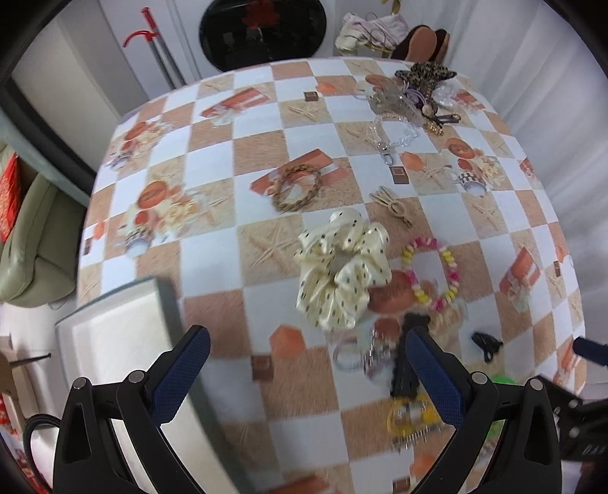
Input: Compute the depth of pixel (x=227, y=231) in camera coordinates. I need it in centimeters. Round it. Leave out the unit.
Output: 23
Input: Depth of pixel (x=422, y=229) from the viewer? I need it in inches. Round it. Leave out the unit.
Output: 9
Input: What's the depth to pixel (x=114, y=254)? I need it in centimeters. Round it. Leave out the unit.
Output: 23
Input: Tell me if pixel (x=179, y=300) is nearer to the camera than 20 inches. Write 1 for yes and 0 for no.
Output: 1
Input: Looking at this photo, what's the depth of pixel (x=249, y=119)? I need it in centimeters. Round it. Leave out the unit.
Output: 28
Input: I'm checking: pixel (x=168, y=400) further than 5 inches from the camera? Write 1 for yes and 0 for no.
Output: 0
